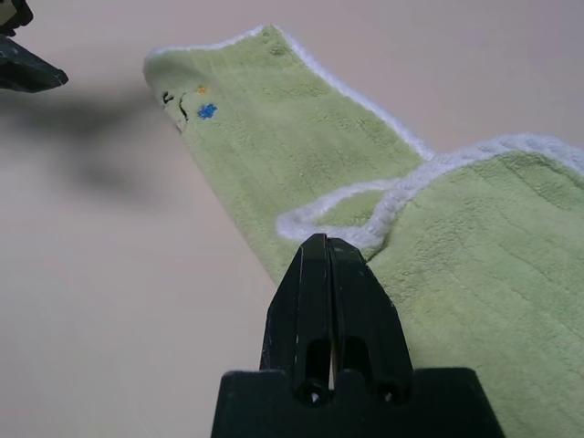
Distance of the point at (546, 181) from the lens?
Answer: 14.7 cm
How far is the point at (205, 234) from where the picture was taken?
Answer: 18.6 cm
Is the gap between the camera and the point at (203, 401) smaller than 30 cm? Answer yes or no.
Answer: yes
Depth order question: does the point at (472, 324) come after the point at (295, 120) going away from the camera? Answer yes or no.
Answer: no
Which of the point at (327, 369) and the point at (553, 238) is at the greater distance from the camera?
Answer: the point at (553, 238)
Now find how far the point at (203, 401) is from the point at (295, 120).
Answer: 16.2 cm
